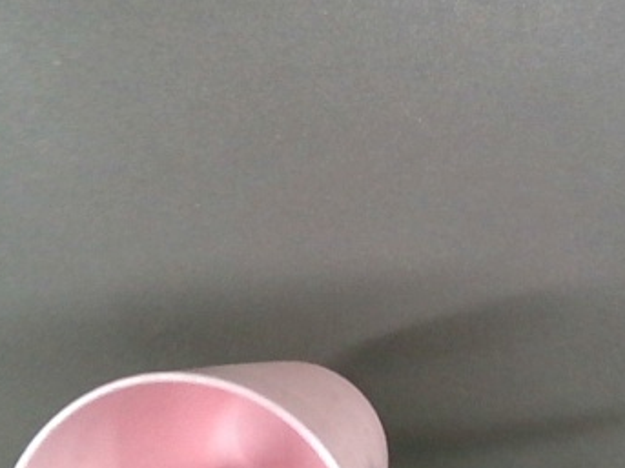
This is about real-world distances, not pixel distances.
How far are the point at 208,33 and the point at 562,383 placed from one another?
0.169 metres

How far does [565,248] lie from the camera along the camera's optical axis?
233mm

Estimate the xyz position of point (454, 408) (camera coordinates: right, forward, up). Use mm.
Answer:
(51, 247, -63)

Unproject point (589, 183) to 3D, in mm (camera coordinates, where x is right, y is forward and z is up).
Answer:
(93, 228, 17)

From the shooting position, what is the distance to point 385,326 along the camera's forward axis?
0.246 m

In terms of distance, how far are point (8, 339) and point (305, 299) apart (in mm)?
108

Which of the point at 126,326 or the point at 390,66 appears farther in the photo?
the point at 126,326

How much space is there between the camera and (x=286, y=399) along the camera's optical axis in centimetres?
15.1

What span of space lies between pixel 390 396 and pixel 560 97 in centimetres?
11.8

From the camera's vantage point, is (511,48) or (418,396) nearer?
(511,48)

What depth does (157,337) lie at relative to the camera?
0.257 metres

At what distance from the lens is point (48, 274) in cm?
25.8

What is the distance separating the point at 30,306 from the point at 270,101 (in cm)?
11.3

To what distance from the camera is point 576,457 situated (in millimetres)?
244

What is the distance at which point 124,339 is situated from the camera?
10.18 inches

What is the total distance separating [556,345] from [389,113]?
9.9 cm

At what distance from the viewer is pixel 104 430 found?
0.172 m

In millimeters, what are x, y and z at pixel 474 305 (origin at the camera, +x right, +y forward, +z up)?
(56, 240, -25)

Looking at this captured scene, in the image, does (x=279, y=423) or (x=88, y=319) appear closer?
(x=279, y=423)

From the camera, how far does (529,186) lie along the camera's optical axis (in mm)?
231

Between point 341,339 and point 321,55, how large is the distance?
0.316 feet
